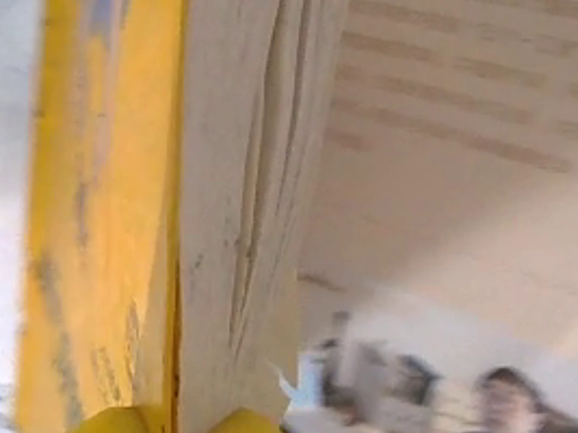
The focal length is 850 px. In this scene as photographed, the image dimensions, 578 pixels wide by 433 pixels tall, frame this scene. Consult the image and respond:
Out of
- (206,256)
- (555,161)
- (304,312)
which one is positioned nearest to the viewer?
(206,256)

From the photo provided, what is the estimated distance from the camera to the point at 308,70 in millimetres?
90

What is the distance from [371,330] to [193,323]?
0.102m

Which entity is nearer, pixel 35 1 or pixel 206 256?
pixel 206 256

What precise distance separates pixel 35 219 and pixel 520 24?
0.129 metres

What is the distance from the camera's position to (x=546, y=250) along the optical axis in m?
0.164

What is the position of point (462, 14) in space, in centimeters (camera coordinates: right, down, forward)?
(3.2, -3.7, 16.0)

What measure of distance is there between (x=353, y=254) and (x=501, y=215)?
0.104ft

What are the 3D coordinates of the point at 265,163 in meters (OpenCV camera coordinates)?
(-0.003, -0.006, 0.091)

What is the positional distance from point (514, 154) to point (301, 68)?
0.272 ft

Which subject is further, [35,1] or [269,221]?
[35,1]

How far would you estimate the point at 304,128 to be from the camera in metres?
0.093

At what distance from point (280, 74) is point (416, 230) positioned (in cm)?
9.2

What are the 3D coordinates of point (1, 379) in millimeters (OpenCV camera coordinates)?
(-85, 48, 247)

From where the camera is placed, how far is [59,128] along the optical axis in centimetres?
19.6

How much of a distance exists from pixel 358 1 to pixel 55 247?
9.3 centimetres

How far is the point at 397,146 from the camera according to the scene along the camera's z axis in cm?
17.2

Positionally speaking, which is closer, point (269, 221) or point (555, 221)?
point (269, 221)

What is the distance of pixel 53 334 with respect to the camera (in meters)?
0.200

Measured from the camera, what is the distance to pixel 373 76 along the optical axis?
0.171m

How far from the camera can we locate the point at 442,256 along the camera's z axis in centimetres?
17.4

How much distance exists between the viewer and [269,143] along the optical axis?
0.090m

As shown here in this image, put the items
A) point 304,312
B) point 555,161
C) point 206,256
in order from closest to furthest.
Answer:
point 206,256, point 555,161, point 304,312
